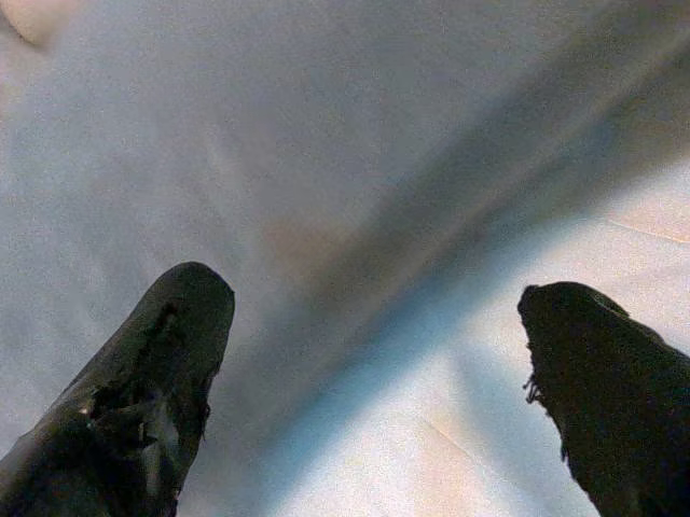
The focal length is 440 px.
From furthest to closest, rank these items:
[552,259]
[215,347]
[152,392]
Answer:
1. [552,259]
2. [215,347]
3. [152,392]

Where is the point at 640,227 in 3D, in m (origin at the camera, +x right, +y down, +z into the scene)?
(0.113, -0.010, 0.167)

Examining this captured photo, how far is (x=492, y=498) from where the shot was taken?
0.533 feet

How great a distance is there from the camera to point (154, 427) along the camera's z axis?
0.062 meters

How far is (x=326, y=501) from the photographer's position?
0.203m

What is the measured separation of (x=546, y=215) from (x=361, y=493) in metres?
0.147

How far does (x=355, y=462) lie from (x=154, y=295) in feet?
0.516

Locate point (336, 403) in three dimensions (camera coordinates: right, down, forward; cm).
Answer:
(-0.4, 7.3, 21.4)

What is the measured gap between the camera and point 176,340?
0.234 feet

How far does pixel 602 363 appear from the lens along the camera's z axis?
7.4 cm

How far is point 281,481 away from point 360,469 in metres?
0.047

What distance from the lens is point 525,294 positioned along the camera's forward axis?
0.333 feet

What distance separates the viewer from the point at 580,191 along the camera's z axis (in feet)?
0.602

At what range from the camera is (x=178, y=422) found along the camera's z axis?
68mm

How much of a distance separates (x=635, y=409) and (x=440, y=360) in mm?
130

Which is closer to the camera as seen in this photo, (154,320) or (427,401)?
(154,320)

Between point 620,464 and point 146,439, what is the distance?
70mm

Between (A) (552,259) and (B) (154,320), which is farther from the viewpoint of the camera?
(A) (552,259)

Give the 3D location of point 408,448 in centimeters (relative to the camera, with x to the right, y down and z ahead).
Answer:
(2.7, 8.4, 18.9)

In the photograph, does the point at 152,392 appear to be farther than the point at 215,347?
No

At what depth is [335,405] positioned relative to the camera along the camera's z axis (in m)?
0.214

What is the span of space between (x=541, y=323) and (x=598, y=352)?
0.018 metres

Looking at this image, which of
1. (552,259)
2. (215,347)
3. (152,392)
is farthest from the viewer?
(552,259)
